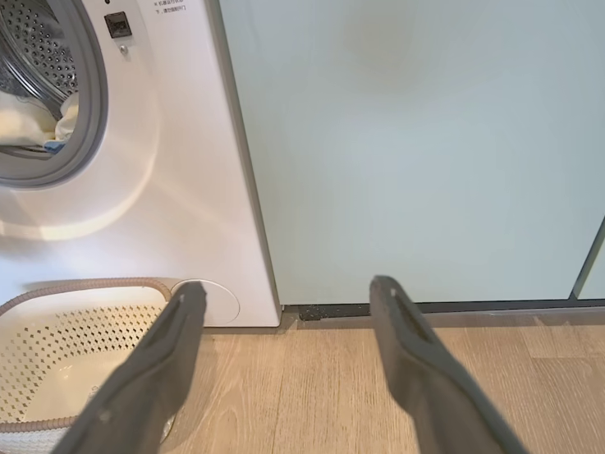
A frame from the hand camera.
The floor seen at (586, 420) appears at a camera distance of 52.5 centimeters.
The camera sees point (281, 64) at a depth of 39.8 centimeters.
Measured from the camera, point (336, 29) is 37.6 centimeters away.
Seen from the camera, point (525, 169) lies at a depth of 45.6 centimeters.
The distance between the camera and point (264, 377) comes out to 61.9 centimeters.
The estimated depth of point (345, 156) from the camera is 45.6 centimeters.
